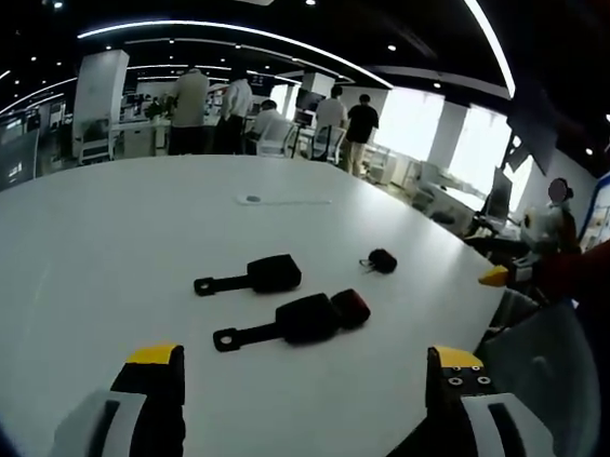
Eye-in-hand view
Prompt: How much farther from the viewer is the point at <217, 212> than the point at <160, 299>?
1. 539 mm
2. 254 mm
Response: 2.

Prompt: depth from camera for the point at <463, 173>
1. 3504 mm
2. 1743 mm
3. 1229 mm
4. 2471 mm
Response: 1.

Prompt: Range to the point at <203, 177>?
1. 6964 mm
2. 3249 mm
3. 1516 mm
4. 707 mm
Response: 4.

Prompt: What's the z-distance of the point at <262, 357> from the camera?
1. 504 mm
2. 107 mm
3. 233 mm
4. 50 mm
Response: 3.

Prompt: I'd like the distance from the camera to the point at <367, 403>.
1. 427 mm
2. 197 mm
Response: 2.

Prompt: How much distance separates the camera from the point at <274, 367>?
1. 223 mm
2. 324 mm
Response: 1.

